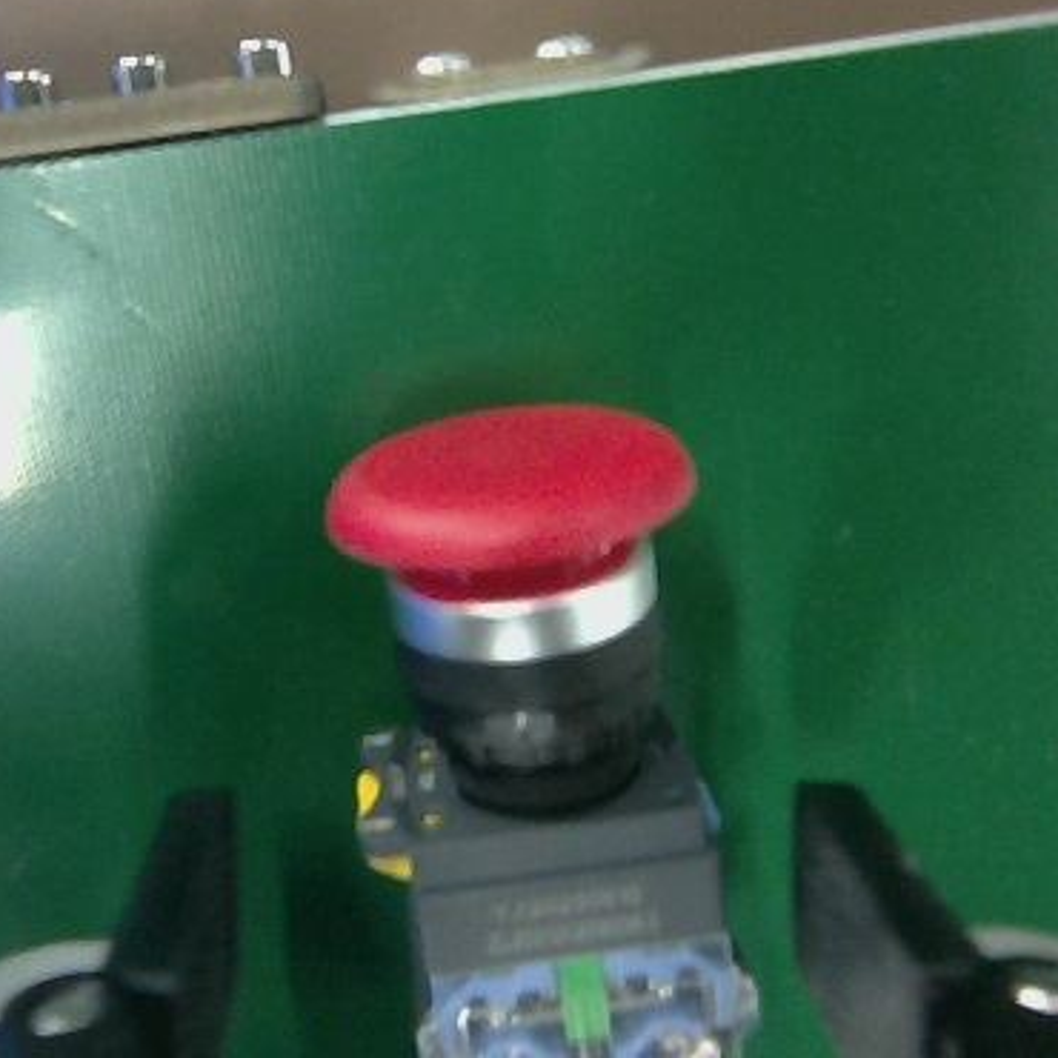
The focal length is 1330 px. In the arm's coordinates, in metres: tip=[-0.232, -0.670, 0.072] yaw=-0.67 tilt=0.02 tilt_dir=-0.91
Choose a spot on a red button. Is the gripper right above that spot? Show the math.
Red button: pixel (533, 498)
Going straight down, the gripper lands at: (508, 852)
Error right in the image: about 0.003 m
Error up in the image: about 0.047 m
Image right, in the arm's axes = (cos(yaw), sin(yaw)) = (cos(-0.67), sin(-0.67)) = (0.784, -0.621)
Image up, in the arm's axes = (-sin(yaw), cos(yaw)) = (0.621, 0.784)
Move = error right * image right + error up * image up = 0.003 * (0.784, -0.621) + 0.047 * (0.621, 0.784) = (0.032, 0.035) m
Target = tip + move = (-0.232, -0.670) + (0.032, 0.035) = (-0.200, -0.635) m
Length of the move = sqrt(0.032^2 + 0.035^2) = 0.047 m
Lined up (within 0.02 m)? 0.047 >= 0.02, so no
